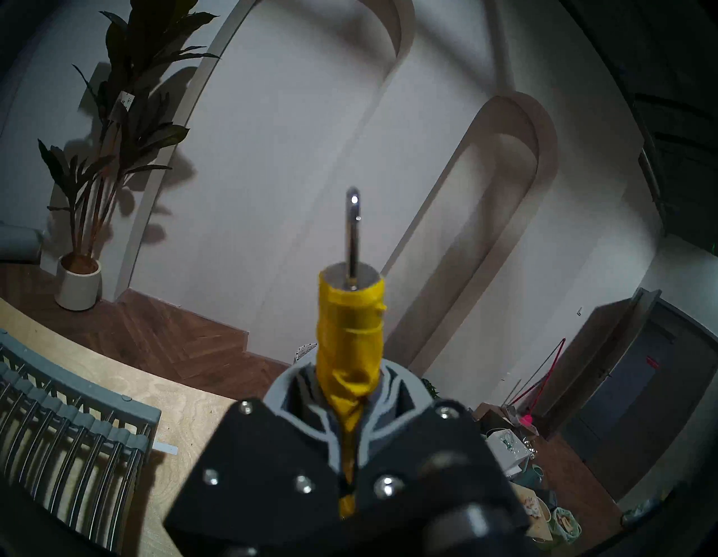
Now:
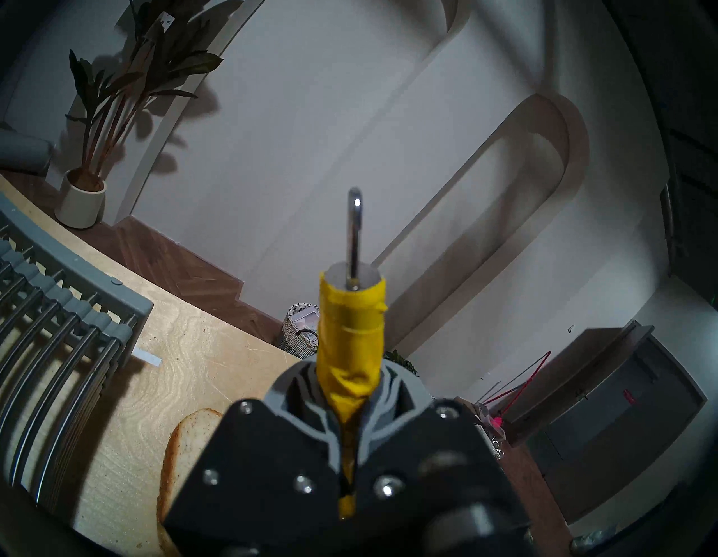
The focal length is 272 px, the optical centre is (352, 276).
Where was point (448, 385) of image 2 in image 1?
[470, 393]
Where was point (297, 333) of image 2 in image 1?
hidden
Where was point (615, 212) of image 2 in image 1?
[596, 190]
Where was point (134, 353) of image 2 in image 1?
[153, 448]
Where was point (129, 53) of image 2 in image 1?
[97, 135]
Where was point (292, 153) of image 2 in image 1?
[272, 202]
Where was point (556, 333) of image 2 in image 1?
[566, 319]
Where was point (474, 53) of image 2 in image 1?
[425, 73]
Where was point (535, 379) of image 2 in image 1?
[556, 368]
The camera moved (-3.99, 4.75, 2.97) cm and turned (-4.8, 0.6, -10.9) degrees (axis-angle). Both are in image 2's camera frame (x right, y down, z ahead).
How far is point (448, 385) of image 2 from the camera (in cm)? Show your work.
Same point in image 1: (470, 393)
Lens distortion: small
Corrected for the turn = (470, 393) rotated by (4.8, -0.6, 10.9) degrees = (441, 385)
Parallax in x = 441 − 448 = -7 px, too small to triangulate
Estimated depth ≈ 233.7 cm
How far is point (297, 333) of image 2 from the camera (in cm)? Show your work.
Same point in image 1: hidden, so can't triangulate
Estimated depth ≈ 120.9 cm
